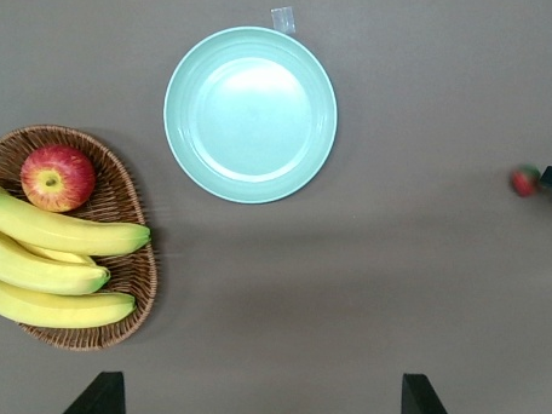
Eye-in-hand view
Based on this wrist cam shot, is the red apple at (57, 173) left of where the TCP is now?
yes
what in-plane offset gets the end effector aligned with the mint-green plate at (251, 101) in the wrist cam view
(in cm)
left by 4.0, up by 15.0
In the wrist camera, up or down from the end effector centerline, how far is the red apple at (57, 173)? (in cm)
up by 6.7
